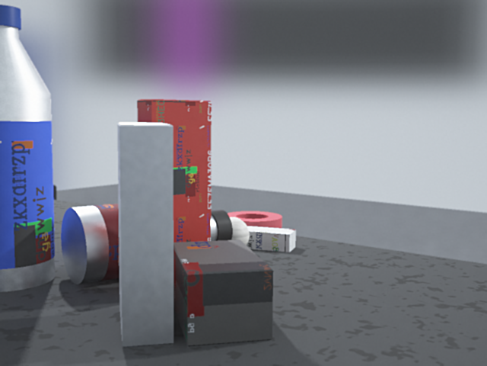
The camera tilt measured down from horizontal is 6 degrees.
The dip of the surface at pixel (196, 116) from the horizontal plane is 90 degrees.
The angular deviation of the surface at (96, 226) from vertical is 37 degrees.
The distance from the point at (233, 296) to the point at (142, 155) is 0.08 m.
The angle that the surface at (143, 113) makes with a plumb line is 0 degrees.
